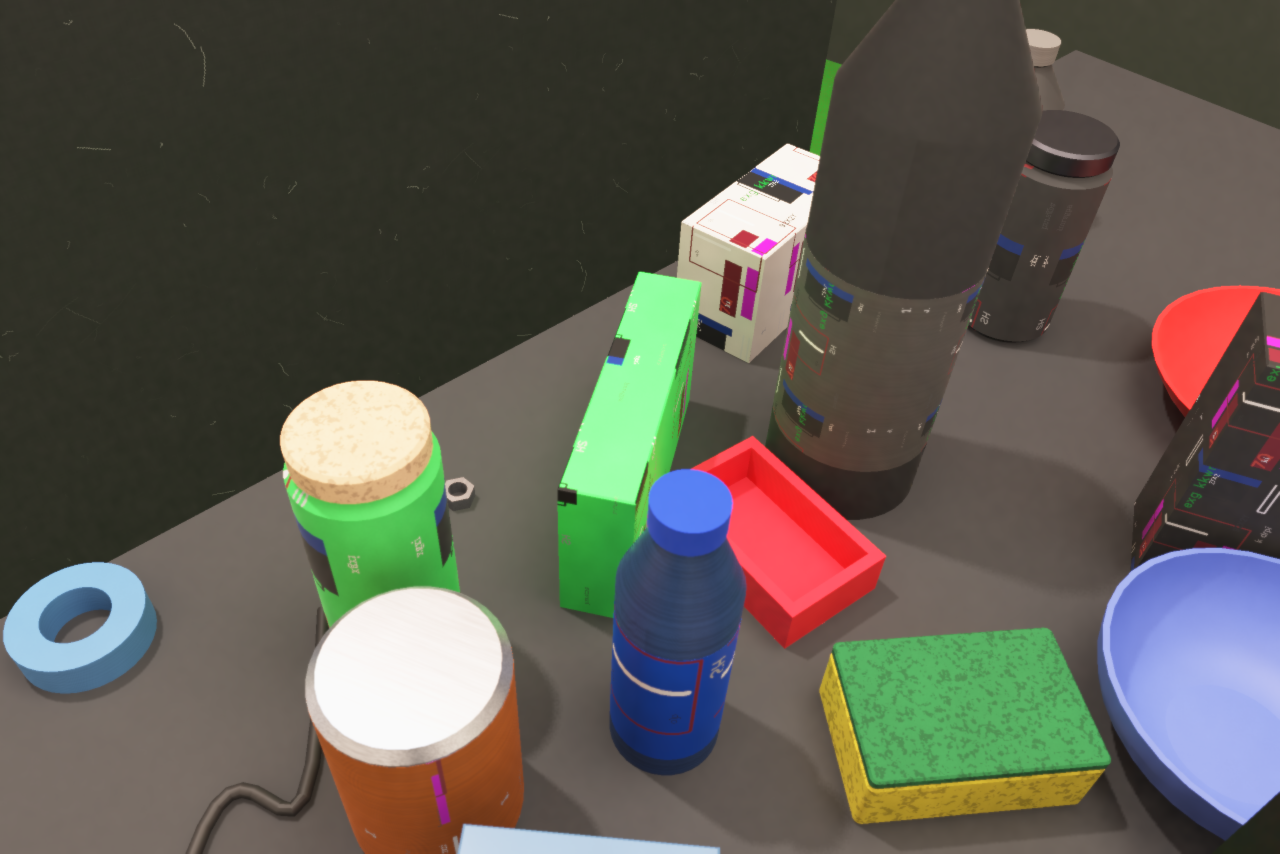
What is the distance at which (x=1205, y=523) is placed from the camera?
1.642 feet

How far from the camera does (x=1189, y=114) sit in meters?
0.929

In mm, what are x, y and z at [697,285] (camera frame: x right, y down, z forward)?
(32, -79, 559)

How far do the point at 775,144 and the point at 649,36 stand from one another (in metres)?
0.313

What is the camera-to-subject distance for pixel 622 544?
18.37 inches

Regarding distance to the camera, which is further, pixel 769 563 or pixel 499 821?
pixel 769 563

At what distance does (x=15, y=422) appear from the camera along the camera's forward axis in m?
0.778

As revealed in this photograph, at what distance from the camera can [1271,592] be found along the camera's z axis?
494 mm

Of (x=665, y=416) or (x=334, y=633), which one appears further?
(x=665, y=416)

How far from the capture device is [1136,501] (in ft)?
1.894

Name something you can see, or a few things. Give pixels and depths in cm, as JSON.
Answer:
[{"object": "can", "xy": [418, 719], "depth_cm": 34.7}, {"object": "bottle", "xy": [675, 626], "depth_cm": 37.2}]

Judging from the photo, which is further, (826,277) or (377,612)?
(826,277)

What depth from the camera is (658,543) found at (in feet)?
1.178

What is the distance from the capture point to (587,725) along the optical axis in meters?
0.468

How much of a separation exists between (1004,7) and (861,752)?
30.5 cm

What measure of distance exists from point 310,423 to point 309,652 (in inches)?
5.99

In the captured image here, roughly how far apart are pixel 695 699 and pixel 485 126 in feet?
2.240

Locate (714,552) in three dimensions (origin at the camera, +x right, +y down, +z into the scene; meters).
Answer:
(0.027, 0.045, 0.364)
